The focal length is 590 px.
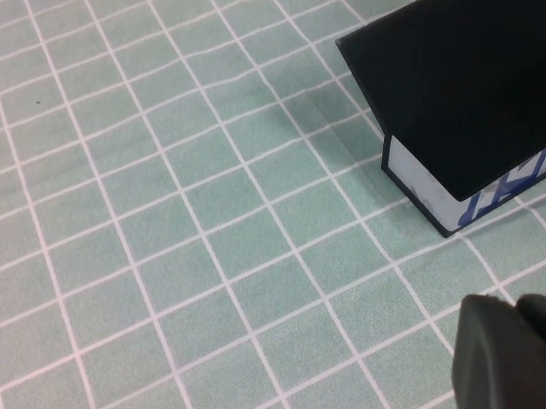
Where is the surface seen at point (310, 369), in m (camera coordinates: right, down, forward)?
(0.020, 0.090, 0.320)

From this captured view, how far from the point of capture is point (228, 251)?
0.366 m

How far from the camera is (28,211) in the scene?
1.316ft

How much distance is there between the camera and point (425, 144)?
13.72 inches

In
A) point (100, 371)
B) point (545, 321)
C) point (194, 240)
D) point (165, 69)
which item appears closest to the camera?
point (545, 321)

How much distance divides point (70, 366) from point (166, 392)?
0.059m

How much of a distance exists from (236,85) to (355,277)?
182 mm

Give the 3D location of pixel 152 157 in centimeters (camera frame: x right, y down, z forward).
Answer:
(-8.4, -3.3, 41.5)

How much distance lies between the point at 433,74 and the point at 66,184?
252 millimetres

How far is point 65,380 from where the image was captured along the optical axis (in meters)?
0.332

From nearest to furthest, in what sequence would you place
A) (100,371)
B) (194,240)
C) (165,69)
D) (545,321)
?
(545,321)
(100,371)
(194,240)
(165,69)

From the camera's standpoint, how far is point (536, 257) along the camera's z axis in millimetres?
341

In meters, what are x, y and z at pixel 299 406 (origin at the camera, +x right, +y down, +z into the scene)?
(0.014, 0.107, 0.309)

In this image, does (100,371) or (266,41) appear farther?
(266,41)

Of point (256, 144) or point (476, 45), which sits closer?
point (476, 45)

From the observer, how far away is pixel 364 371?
316 mm

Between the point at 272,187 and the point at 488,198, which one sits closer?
the point at 488,198

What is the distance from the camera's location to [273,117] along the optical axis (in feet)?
1.390

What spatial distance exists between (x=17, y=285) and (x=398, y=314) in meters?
0.233

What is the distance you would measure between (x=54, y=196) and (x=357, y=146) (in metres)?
0.209

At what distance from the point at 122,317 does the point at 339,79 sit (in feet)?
0.747

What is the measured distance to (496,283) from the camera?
0.335 meters

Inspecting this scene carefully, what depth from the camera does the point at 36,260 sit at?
378mm
